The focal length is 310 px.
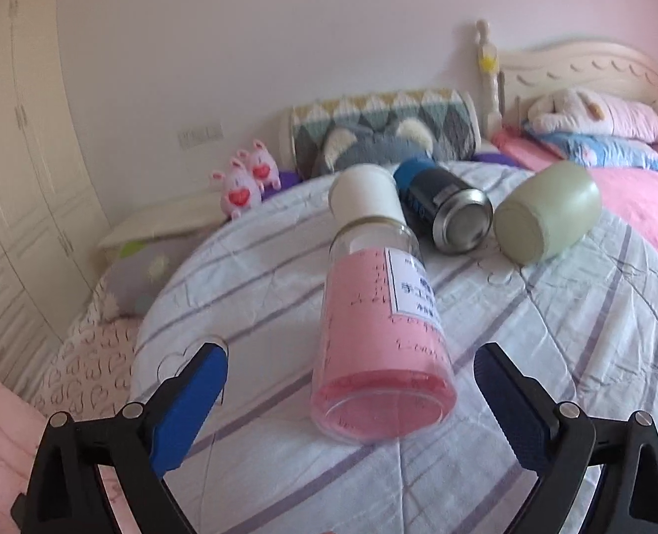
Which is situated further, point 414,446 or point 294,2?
point 294,2

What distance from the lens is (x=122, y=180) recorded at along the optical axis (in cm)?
149.2

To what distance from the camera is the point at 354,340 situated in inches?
4.96

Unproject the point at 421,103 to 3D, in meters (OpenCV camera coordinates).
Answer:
(0.331, -0.600, 0.973)

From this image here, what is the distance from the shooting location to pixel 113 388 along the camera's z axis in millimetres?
730

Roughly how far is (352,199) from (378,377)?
186 millimetres

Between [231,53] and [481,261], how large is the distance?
4.489 ft

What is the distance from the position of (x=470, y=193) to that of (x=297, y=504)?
0.839ft

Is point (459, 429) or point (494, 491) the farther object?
point (459, 429)

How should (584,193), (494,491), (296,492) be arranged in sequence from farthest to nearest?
(584,193)
(296,492)
(494,491)

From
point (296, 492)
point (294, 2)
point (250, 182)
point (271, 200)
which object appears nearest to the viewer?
point (296, 492)

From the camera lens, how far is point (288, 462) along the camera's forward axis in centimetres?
13.9

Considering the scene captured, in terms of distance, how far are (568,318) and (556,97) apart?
122.8 cm

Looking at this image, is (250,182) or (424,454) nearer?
(424,454)

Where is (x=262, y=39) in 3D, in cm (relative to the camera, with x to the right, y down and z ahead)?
(-30.3, -96.1, 101.8)

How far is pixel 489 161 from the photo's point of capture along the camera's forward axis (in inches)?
33.42

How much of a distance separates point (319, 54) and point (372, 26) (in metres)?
0.25

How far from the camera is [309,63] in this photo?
3.498 ft

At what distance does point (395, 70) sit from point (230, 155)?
84.5 centimetres

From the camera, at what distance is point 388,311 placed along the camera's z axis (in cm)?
13.4

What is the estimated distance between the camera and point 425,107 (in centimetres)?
96.7

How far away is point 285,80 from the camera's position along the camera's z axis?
1121 mm

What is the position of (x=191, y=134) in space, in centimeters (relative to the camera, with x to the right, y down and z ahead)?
(-69.1, -64.7, 130.2)
